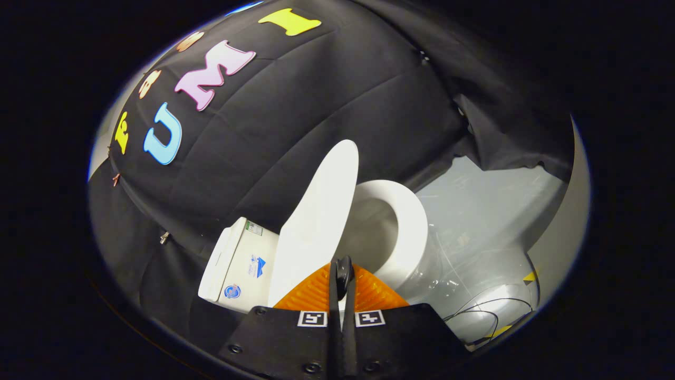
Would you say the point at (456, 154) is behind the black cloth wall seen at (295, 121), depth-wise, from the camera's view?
Yes.
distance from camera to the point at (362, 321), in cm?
About 6cm.
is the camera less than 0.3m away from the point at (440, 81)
No.
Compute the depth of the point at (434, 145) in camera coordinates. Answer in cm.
About 74cm from the camera.
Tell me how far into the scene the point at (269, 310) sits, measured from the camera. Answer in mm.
Approximately 64mm.
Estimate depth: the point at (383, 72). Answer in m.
The camera is 0.51m from the point at (383, 72).
